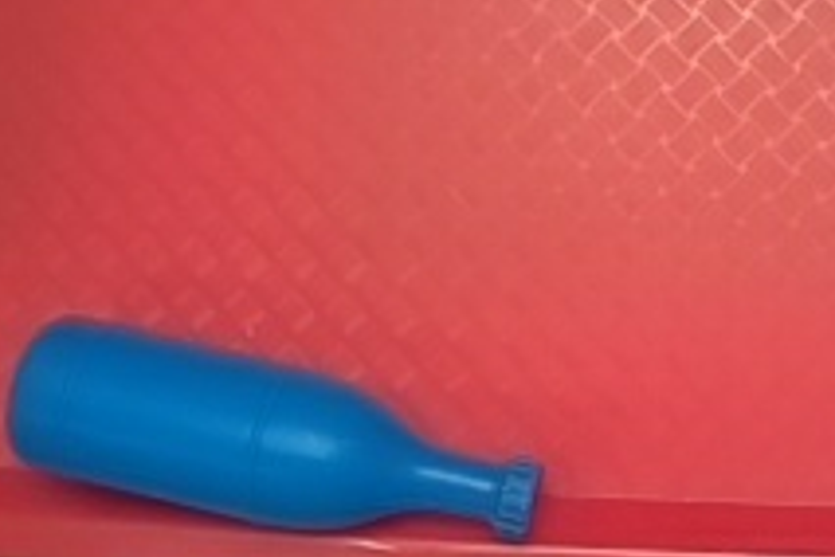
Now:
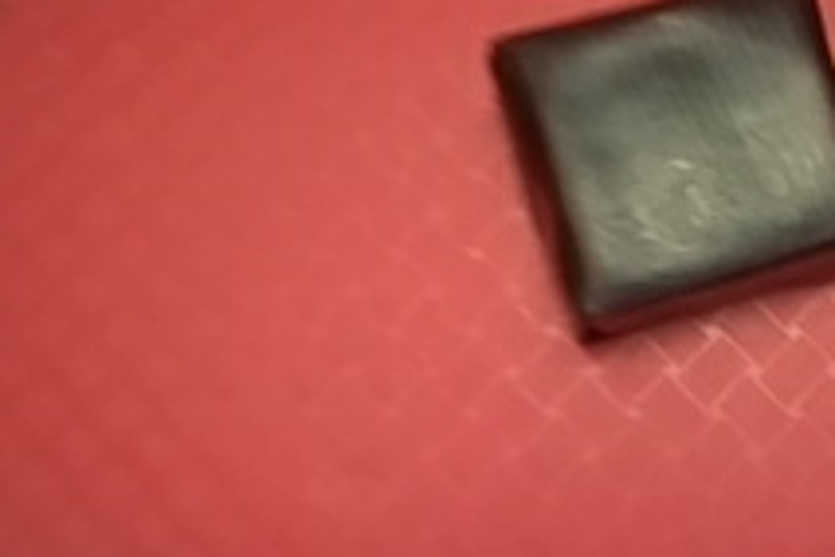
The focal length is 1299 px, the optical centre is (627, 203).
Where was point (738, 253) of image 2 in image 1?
out of view
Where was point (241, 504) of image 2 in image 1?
out of view
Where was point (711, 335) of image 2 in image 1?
out of view
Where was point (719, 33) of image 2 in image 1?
out of view
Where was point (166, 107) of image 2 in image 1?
out of view
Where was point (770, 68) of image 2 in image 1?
out of view
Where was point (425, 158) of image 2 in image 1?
out of view
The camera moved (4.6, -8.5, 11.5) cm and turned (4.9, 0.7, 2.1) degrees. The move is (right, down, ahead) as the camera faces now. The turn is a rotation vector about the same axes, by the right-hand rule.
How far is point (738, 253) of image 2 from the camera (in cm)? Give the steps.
In image 1: out of view, so can't triangulate
Estimated depth ≈ 18.0 cm
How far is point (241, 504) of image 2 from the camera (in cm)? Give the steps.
In image 1: out of view, so can't triangulate
Estimated depth ≈ 19.1 cm
